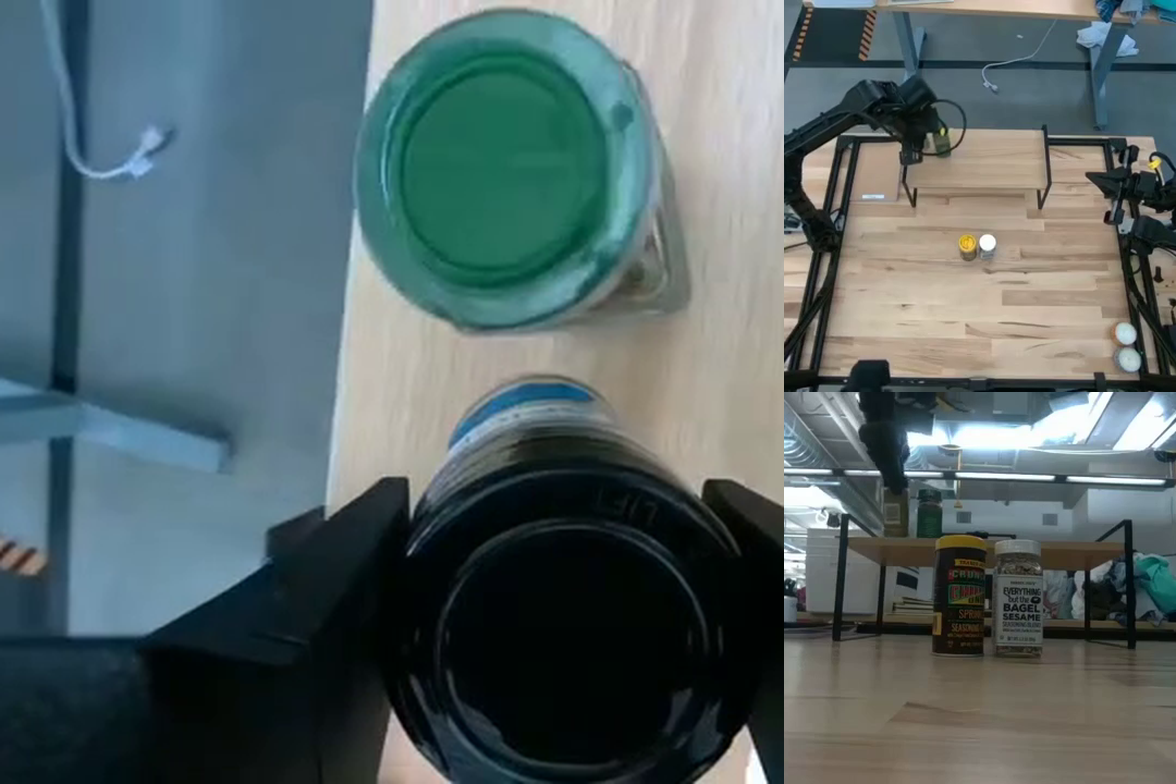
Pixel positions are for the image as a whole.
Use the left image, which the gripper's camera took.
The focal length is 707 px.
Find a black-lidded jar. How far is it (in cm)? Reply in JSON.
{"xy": [562, 622], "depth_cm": 7.7}
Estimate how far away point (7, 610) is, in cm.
151.0
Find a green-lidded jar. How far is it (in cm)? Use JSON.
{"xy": [506, 168], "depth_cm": 9.0}
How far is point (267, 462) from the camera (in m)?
1.256
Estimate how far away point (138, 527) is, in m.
1.367
